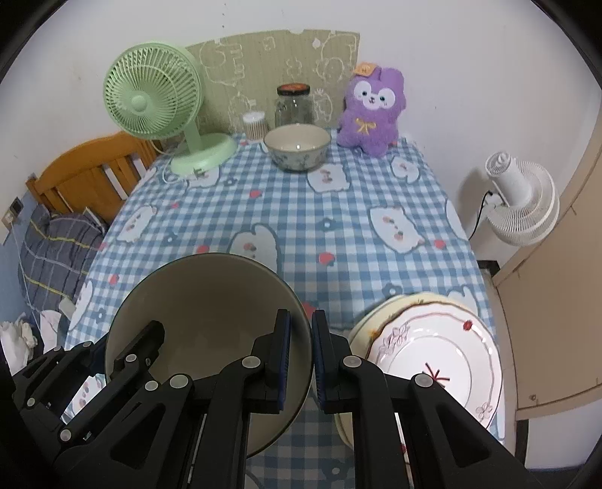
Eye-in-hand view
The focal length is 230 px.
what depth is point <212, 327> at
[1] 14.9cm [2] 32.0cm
[1] 14.9cm
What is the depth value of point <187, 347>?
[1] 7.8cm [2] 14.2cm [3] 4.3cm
[2] 14.2cm
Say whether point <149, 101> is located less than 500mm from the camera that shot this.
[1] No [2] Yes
[2] Yes
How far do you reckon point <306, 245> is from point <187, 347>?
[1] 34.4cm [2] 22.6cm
[2] 22.6cm
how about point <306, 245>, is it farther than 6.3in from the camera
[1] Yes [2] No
[1] Yes
